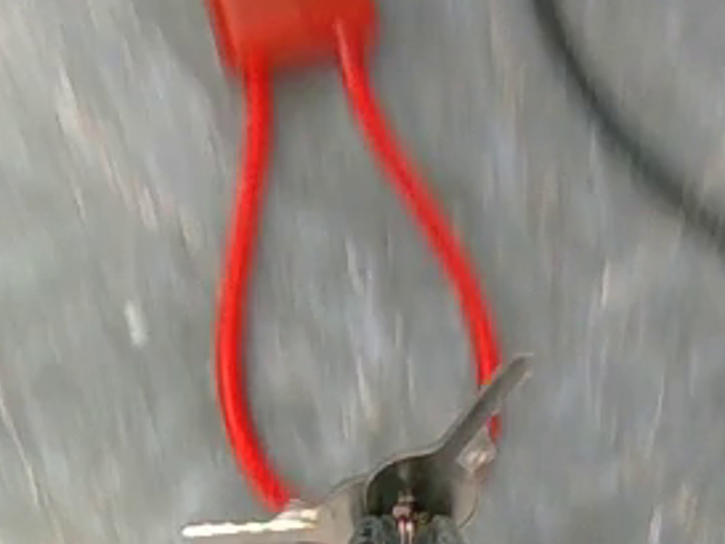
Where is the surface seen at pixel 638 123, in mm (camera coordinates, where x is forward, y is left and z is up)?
(274, -65, 34)

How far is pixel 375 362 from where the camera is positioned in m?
0.259

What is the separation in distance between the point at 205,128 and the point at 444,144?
0.175 ft

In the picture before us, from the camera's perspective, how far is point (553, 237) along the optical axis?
268 mm

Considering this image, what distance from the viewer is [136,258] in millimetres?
253

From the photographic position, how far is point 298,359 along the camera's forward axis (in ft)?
0.842

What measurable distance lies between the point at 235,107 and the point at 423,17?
0.157ft

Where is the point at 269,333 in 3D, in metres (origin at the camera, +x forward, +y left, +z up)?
(0.256, 0.020, -0.014)

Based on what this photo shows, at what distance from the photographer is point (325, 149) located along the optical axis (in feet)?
0.859

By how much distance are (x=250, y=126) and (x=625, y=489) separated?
0.119 m

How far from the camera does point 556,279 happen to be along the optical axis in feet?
0.877

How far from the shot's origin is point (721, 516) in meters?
0.269

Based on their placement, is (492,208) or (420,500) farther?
(492,208)

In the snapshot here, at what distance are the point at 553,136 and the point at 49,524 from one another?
14.3 centimetres

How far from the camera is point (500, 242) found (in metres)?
0.266

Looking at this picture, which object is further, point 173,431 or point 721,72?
point 721,72

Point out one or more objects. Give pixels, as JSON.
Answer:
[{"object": "small silver key", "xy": [365, 500]}]

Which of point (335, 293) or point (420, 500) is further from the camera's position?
point (335, 293)
